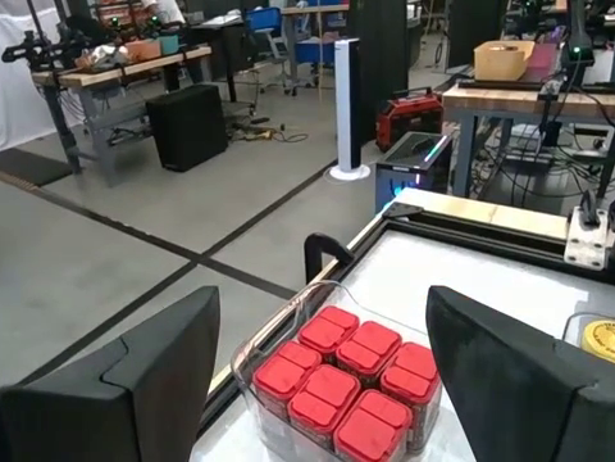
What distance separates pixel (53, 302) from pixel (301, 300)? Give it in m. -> About 2.01 m.
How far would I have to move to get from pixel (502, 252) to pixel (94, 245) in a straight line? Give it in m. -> About 2.52 m.
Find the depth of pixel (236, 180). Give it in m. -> About 3.34 m.
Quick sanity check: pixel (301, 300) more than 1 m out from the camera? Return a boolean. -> False
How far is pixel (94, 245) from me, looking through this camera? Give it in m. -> About 2.57 m.
